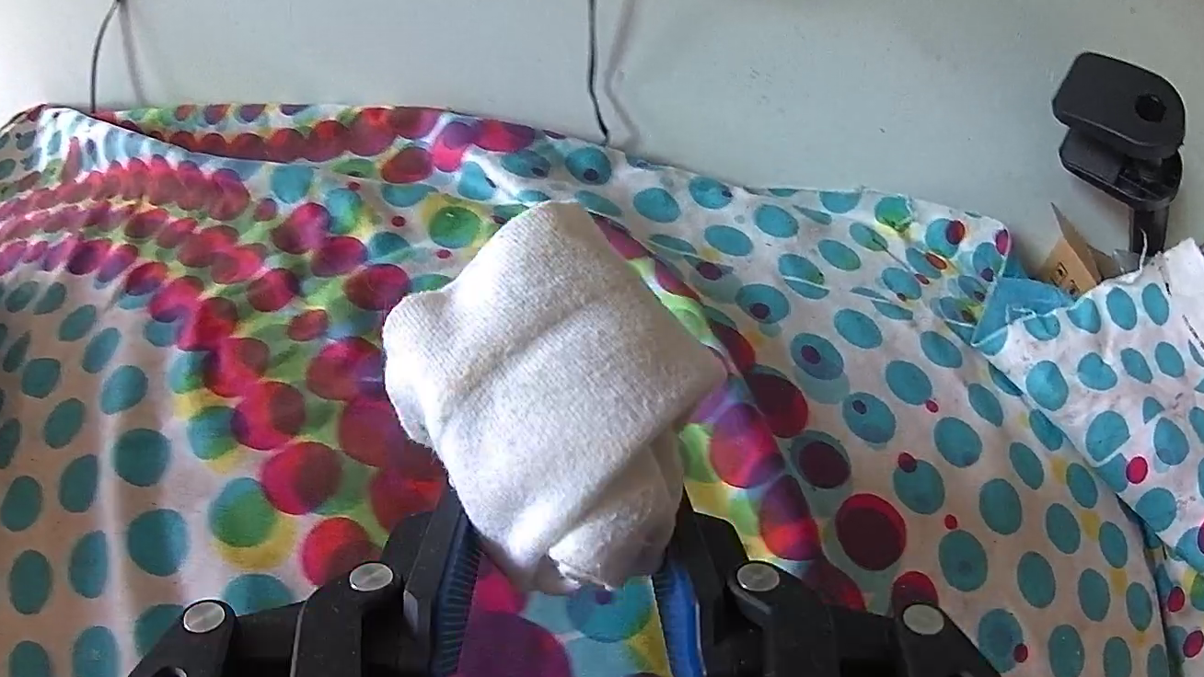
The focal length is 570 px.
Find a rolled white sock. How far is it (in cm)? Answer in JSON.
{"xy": [558, 384], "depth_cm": 8.9}
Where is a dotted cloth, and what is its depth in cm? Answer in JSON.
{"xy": [107, 439], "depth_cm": 15.8}
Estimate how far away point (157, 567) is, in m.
0.13
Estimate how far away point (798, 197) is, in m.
0.30
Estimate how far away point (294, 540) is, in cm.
14.7
